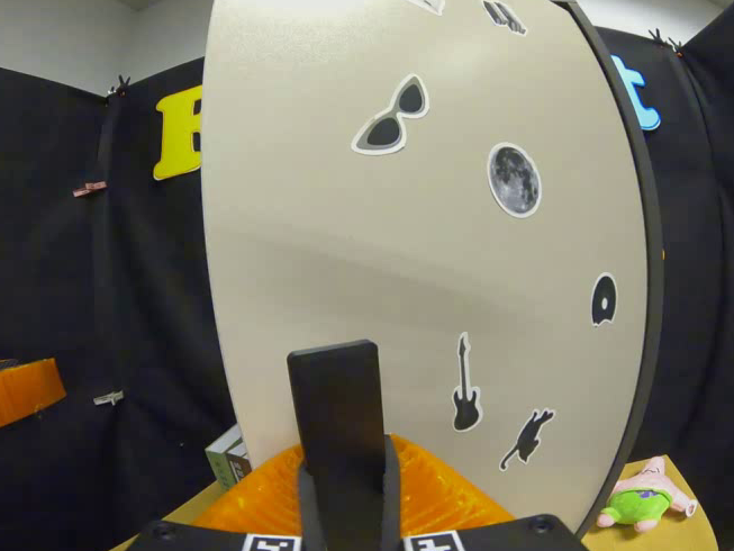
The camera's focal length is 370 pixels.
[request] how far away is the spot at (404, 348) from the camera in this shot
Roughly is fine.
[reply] Around 0.15 m
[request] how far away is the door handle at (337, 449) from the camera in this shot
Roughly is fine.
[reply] Around 0.13 m
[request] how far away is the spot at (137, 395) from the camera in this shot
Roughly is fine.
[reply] Around 0.58 m
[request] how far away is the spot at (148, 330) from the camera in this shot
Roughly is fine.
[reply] Around 0.60 m
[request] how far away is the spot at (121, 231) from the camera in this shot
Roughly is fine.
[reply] Around 0.58 m
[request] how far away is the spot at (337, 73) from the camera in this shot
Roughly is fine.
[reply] Around 0.14 m
